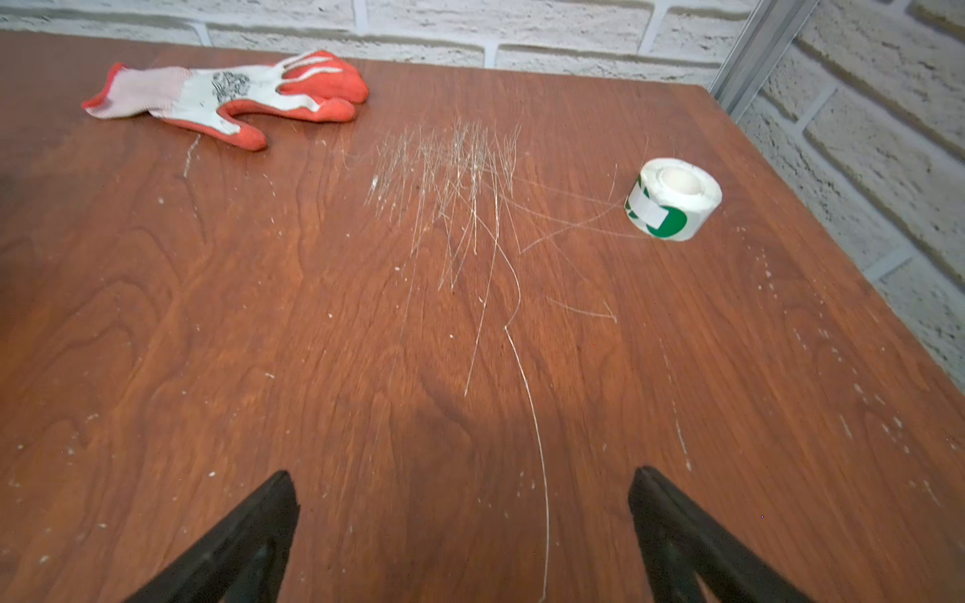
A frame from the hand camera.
- Give the lateral move that would center the gripper on the white tape roll. Reply in plain English.
- The left/right displacement of the white tape roll relative to the tool tip is 14.2 cm to the right.
- Gripper frame: the white tape roll's up/down offset from the tool axis? Reply in plain English.
- Aligning the fingers with the white tape roll, as seen in the wrist camera, takes a vertical move of 3.9 cm up.
- 20 cm forward along the gripper axis — would that still leave it short of the white tape roll?
- Nope.
